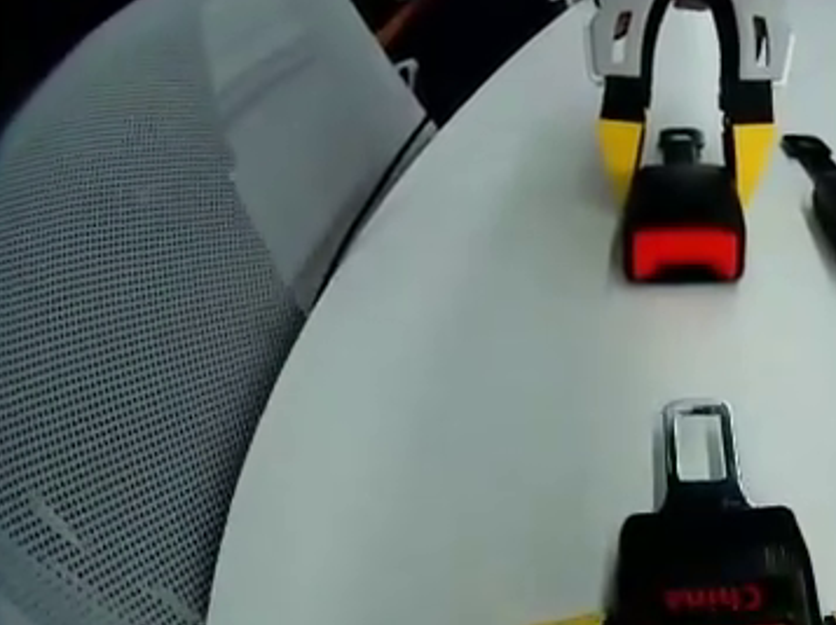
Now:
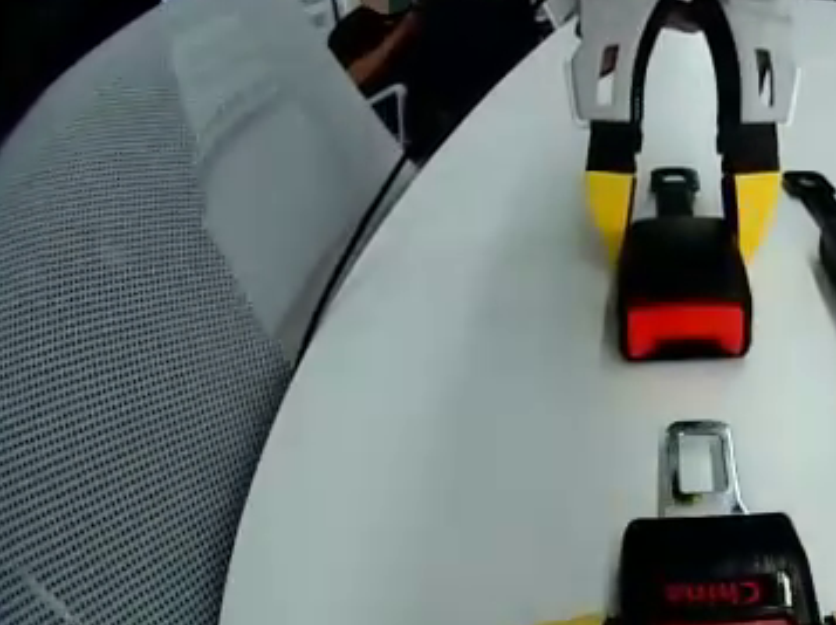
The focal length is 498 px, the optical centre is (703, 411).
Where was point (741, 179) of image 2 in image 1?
[739, 129]
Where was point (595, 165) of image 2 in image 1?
[608, 114]
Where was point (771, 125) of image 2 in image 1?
[767, 82]
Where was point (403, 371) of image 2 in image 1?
[422, 295]
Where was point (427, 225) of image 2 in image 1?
[446, 176]
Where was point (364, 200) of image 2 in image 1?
[385, 153]
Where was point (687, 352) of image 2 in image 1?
[685, 276]
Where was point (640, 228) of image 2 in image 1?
[647, 172]
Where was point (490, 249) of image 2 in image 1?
[506, 194]
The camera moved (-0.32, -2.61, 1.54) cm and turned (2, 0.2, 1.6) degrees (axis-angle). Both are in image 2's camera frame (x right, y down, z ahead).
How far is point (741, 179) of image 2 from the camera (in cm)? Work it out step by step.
In image 1: (739, 129)
Lens distortion: too large to triangulate
Estimated depth ≈ 19.7 cm
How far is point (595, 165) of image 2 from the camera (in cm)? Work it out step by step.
In image 1: (608, 114)
Lens distortion: too large to triangulate
Estimated depth ≈ 18.7 cm
